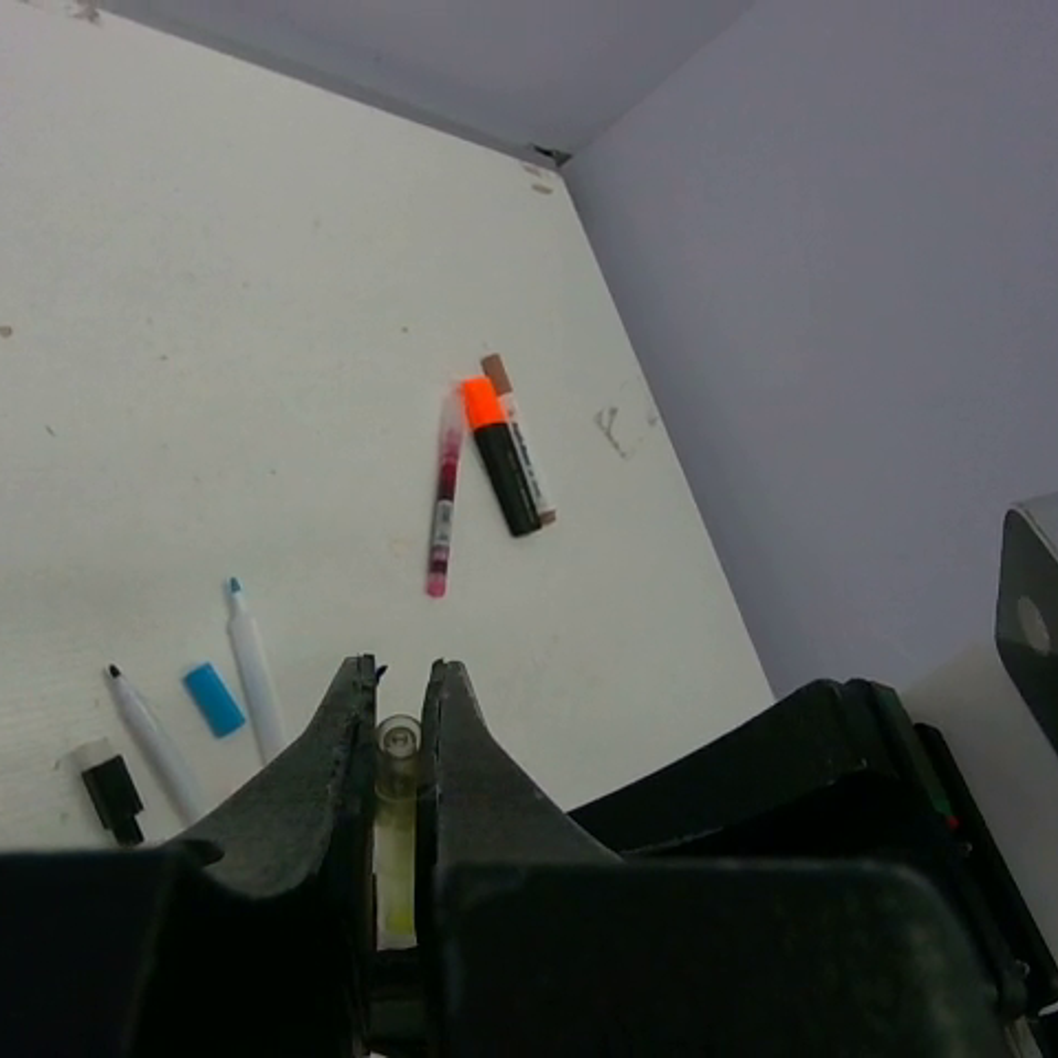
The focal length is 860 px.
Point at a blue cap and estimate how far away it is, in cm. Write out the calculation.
Location: (219, 706)
Edge pixels: (195, 668), (232, 730)
Span in the image = √((232 - 195)² + (730 - 668)²) = 72 px
Actual span ≈ 3.0 cm
Distance from the camera = focal length × actual span / span in the image = 860 × 3.0 / 72 = 35.8 cm
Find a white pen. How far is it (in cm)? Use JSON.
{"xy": [159, 750], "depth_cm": 33.6}
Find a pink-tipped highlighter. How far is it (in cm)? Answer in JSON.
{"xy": [452, 424], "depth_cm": 54.3}
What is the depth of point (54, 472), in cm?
35.2
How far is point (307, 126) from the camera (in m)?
0.555
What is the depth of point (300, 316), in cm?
48.5
